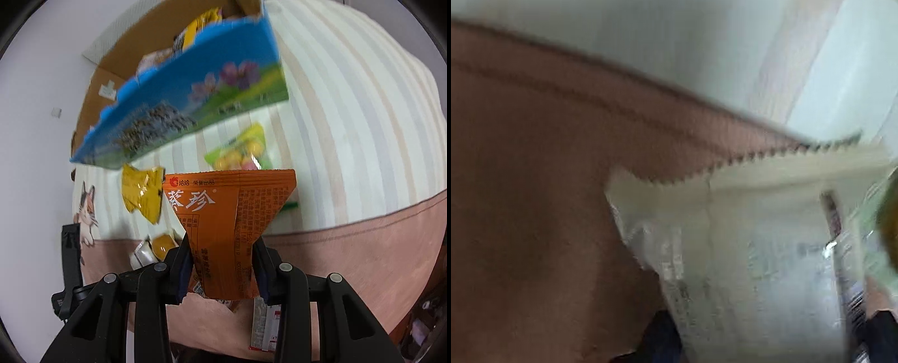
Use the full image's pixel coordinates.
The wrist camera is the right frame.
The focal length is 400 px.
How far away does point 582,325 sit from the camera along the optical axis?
4.92 inches

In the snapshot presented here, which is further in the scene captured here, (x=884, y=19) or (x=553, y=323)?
(x=553, y=323)

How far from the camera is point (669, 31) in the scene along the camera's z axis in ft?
0.328

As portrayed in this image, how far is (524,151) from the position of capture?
114mm

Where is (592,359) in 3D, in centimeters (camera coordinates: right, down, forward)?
(-3.1, 6.0, 12.8)

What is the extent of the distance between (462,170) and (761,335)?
101mm

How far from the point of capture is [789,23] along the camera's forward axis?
0.323 ft

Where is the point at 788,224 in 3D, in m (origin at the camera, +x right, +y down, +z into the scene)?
(0.027, 0.010, 0.091)

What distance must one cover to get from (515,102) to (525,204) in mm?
30

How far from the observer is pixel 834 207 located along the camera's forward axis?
91 millimetres

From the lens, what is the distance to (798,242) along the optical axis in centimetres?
9.1

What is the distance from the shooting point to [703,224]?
0.320ft

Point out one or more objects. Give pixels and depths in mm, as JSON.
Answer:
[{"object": "white wrapped pastry packet", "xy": [762, 266], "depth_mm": 94}]

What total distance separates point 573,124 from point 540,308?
0.060 meters

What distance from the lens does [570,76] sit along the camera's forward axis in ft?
0.353

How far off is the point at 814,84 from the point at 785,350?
73 millimetres
